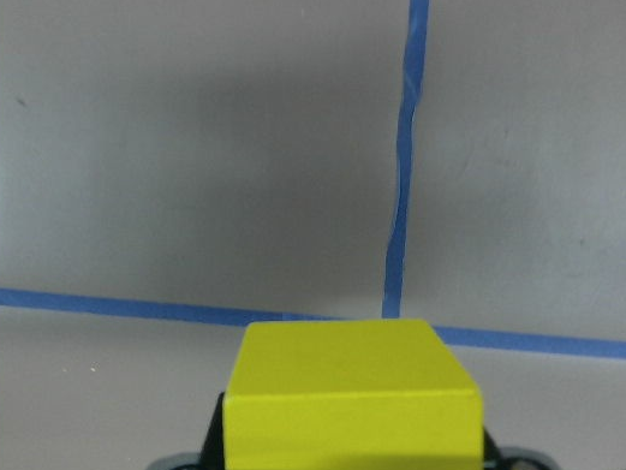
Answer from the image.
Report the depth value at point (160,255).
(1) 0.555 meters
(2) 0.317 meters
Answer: 2
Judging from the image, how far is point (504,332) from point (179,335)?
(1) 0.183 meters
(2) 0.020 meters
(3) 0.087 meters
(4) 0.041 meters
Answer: 1
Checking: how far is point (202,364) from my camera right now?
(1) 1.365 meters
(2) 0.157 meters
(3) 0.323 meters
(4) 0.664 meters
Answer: 3
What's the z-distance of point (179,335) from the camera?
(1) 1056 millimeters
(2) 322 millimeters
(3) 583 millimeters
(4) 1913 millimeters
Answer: 2
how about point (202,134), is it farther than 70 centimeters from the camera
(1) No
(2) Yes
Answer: 1
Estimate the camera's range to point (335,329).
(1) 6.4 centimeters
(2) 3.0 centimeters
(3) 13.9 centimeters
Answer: 3
